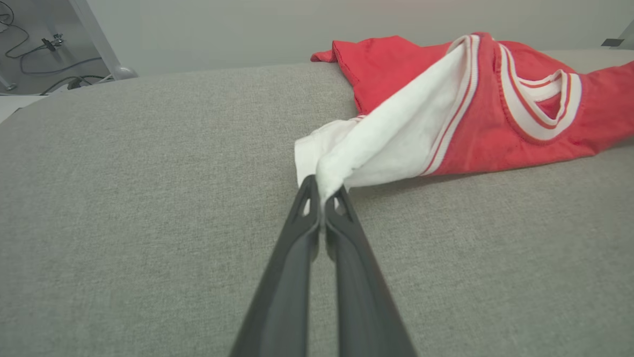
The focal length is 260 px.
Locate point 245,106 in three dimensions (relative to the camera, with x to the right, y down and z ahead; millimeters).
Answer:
(-72, -72, 257)

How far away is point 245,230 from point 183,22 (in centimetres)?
47.2

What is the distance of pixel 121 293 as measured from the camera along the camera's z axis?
0.15 meters

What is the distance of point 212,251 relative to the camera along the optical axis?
16.8 centimetres

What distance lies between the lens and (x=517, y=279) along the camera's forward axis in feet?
0.55

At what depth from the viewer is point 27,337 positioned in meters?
0.14

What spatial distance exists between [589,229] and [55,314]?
1.165ft

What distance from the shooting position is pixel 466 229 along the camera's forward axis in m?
0.18

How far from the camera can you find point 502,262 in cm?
17.2

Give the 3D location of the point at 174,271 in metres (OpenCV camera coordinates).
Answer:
(-0.087, 0.057, 0.160)

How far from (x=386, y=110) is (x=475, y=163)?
0.342ft

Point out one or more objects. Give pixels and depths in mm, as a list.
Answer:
- white frame leg (92, 28): 441 mm
- garment (504, 120): 203 mm

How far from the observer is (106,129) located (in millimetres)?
234

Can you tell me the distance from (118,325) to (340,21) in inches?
21.62

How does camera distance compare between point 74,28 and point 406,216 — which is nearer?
point 406,216

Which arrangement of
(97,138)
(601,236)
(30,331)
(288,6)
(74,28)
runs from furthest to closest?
1. (74,28)
2. (288,6)
3. (97,138)
4. (601,236)
5. (30,331)

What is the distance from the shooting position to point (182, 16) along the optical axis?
1.479ft

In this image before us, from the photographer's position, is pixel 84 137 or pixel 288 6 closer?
pixel 84 137
